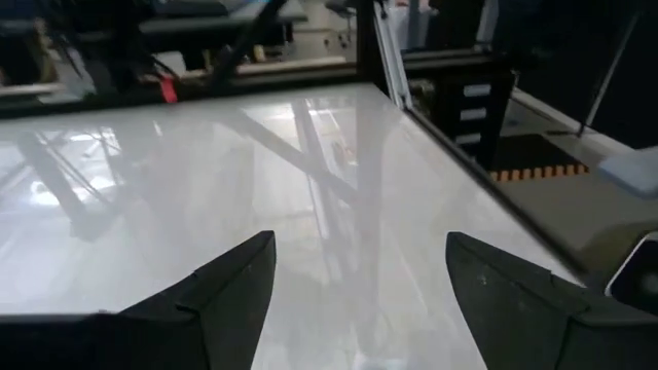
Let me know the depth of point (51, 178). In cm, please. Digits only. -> 29.6
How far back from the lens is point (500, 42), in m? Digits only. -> 0.534
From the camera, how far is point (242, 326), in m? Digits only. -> 0.077
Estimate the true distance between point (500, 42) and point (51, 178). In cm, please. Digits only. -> 61.8
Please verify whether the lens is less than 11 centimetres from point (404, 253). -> no
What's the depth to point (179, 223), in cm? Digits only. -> 23.6
